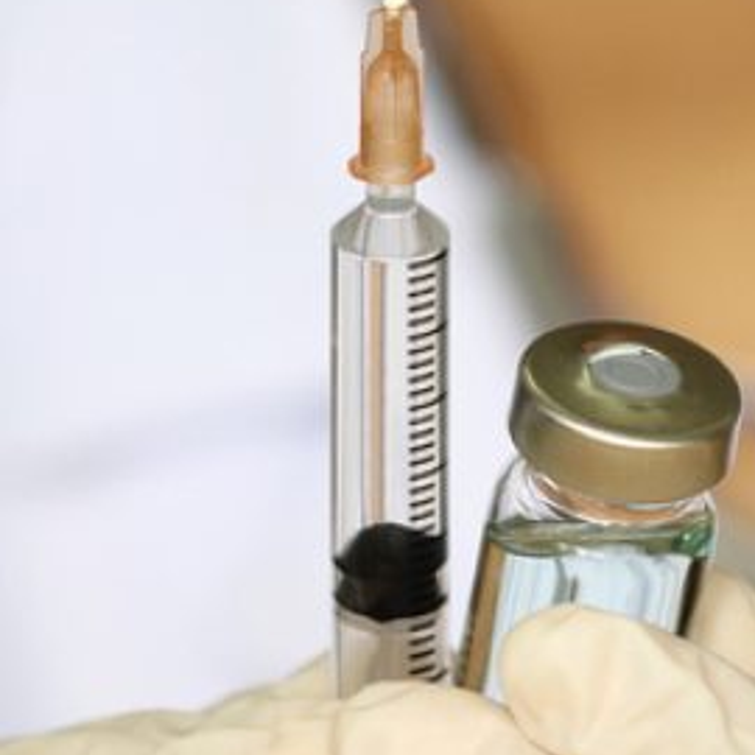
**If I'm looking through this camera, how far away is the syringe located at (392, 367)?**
13.7 inches

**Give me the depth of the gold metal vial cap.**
12.5 inches

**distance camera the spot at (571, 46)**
20.3 inches

